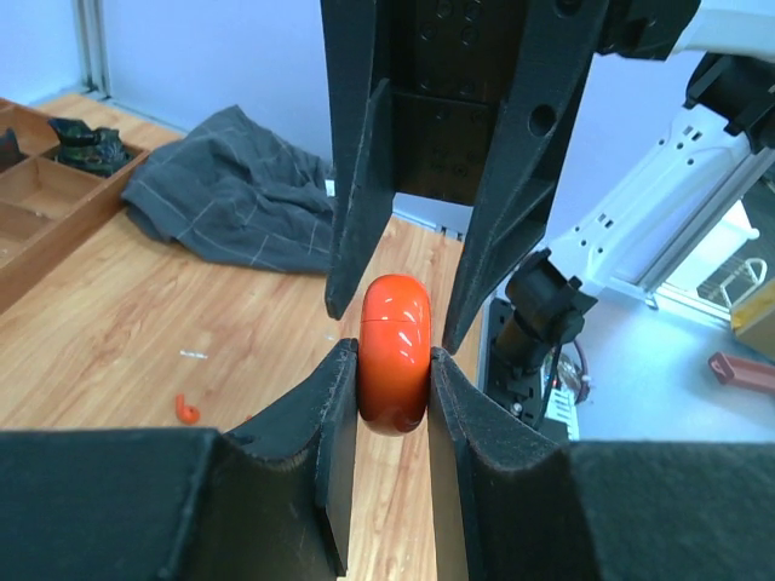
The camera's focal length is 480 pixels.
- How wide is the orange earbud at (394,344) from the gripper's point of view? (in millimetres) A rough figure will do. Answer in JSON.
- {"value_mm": 19}
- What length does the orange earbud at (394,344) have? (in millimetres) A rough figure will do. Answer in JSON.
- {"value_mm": 45}
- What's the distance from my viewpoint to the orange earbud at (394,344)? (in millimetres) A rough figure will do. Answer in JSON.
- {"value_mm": 125}
